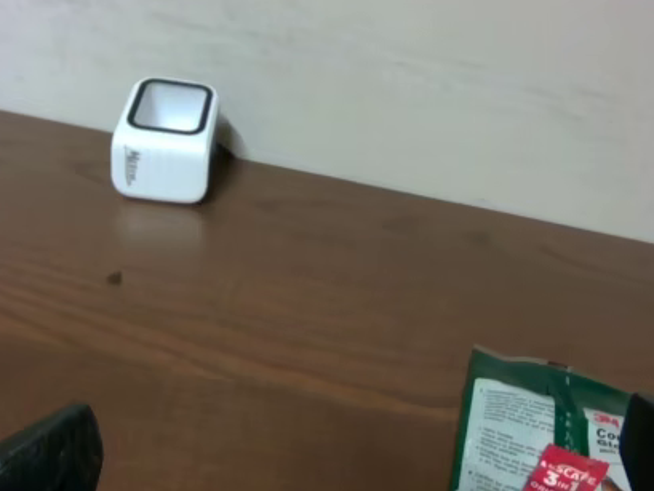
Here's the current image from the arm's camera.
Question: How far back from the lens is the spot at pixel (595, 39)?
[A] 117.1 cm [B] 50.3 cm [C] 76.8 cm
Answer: B

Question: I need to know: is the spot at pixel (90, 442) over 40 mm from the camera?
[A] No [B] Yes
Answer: B

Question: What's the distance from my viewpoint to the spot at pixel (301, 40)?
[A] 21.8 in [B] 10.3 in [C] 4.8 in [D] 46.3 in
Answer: A

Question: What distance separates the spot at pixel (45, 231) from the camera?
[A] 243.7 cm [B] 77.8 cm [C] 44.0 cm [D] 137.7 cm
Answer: C

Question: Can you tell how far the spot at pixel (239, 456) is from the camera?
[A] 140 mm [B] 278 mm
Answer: B

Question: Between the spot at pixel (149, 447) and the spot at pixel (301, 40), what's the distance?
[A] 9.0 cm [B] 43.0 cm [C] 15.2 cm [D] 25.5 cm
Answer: B

